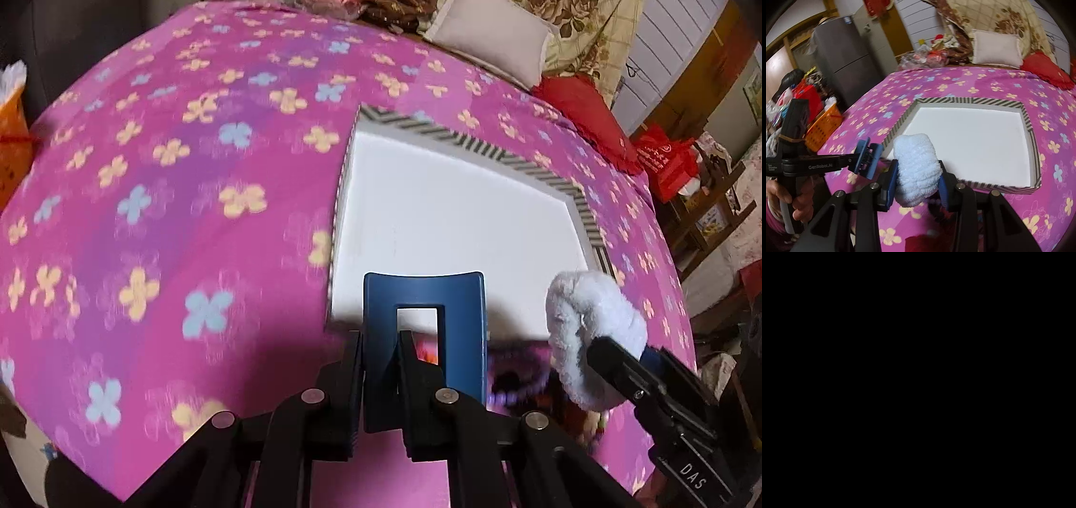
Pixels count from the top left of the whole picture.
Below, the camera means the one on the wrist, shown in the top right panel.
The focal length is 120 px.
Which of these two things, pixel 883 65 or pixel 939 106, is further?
pixel 883 65

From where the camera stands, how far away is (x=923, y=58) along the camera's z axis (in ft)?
2.912

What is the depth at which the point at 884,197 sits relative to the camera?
6.8cm

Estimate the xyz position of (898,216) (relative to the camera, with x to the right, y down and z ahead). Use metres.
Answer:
(-0.030, 0.149, 0.171)

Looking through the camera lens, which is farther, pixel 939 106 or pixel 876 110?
pixel 876 110

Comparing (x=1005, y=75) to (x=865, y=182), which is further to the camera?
(x=1005, y=75)

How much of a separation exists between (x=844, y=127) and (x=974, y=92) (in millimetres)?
592

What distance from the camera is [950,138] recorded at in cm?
25.9

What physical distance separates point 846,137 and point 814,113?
0.269 m

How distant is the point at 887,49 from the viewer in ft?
4.300

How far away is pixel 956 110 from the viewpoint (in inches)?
12.58

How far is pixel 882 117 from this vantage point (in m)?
0.444

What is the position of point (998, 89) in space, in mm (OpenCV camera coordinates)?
(307, -160, 338)

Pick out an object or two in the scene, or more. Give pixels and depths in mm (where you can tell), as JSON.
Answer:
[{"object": "grey fridge", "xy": [843, 58], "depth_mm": 958}, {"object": "white pillow", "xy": [996, 48], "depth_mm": 537}, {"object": "orange basket", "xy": [822, 126], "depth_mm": 479}, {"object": "fluffy pale-blue scrunchie", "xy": [917, 171], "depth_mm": 98}, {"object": "red cushion", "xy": [1045, 70]}]

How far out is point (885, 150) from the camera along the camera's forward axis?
0.277 meters

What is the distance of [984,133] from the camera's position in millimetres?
236

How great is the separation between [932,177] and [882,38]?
179.7 centimetres

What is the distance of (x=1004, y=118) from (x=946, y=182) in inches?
10.37
